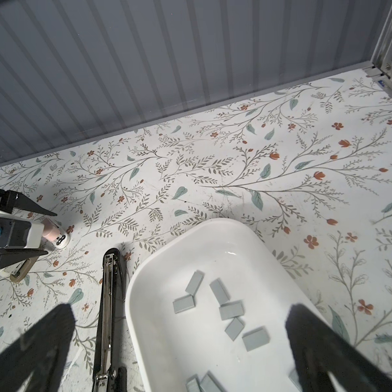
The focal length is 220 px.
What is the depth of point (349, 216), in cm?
28.9
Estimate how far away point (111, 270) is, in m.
0.31
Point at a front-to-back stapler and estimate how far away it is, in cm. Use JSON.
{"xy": [107, 298], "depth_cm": 29.1}
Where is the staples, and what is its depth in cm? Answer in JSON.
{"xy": [232, 310], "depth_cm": 26.0}
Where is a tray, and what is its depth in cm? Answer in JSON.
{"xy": [218, 222], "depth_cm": 26.4}
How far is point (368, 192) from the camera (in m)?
0.30
